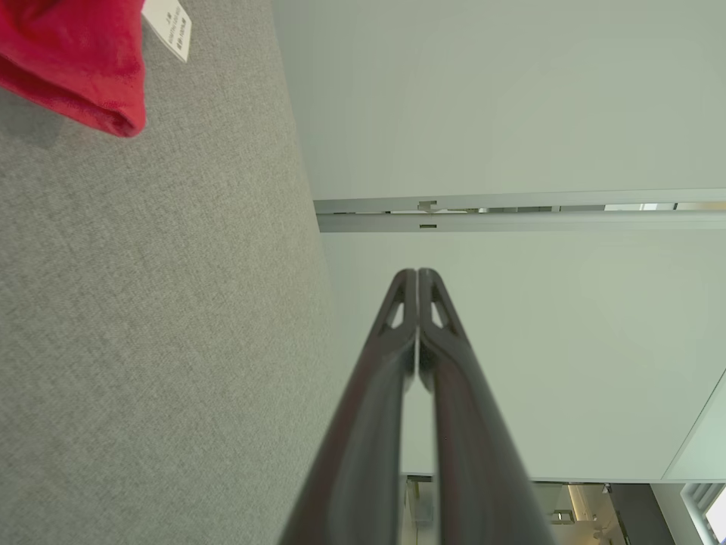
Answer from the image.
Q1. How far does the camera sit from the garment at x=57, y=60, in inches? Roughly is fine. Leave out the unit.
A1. 5

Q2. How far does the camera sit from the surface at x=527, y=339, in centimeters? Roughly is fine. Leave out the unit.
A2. 87

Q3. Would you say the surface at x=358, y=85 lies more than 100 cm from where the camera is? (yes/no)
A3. No.

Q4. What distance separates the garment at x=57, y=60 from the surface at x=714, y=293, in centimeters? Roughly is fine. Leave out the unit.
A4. 107

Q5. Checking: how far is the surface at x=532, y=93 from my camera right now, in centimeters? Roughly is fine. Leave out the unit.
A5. 58

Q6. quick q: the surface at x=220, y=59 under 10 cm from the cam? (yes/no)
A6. No.

